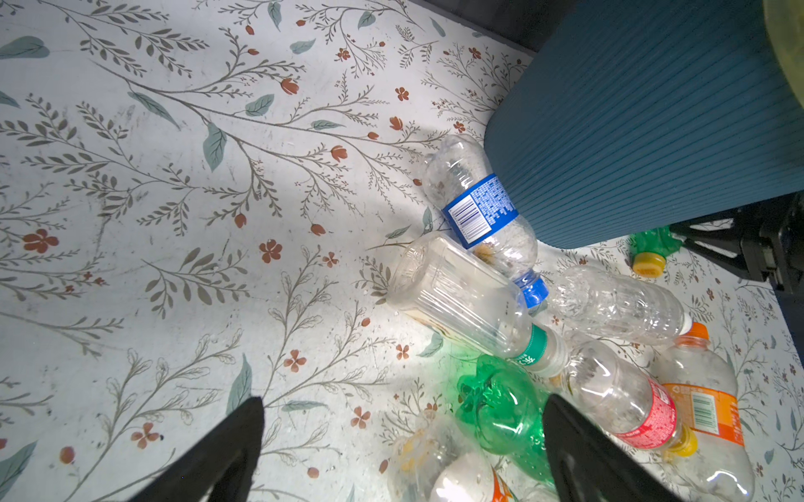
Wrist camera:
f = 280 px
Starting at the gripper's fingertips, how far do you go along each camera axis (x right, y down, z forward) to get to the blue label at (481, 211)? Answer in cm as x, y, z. [6.7, -8.1, 14.2]
